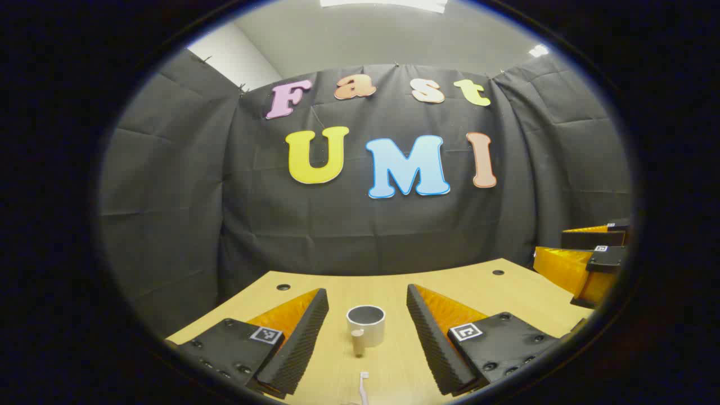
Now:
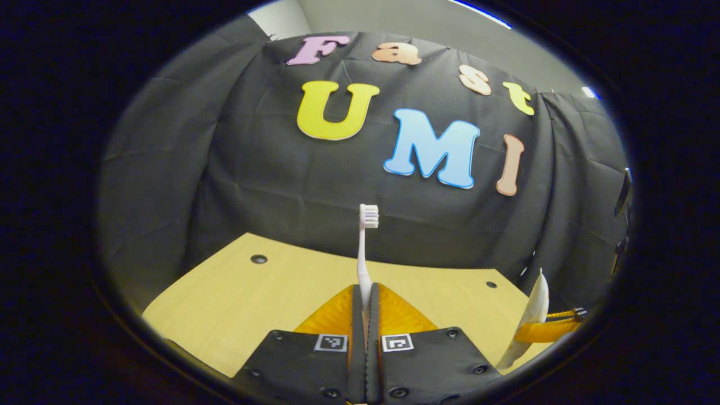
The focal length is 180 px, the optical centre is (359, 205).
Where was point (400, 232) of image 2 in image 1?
[398, 247]
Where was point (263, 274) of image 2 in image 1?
[289, 297]
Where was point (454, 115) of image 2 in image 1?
[416, 131]
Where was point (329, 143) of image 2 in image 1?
[321, 185]
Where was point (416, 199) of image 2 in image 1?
[405, 216]
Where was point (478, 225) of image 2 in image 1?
[473, 225]
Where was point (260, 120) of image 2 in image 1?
[258, 175]
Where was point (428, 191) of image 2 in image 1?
[412, 205]
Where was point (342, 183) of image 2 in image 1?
[338, 217]
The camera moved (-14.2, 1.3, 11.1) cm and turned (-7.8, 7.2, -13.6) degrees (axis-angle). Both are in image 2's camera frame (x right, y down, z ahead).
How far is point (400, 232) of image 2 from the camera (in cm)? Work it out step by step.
Same point in image 1: (398, 247)
Lens distortion: too large to triangulate
Depth by eye ≈ 77.0 cm
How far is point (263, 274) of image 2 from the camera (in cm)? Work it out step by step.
Same point in image 1: (289, 297)
Lens distortion: too large to triangulate
Depth by eye ≈ 45.0 cm
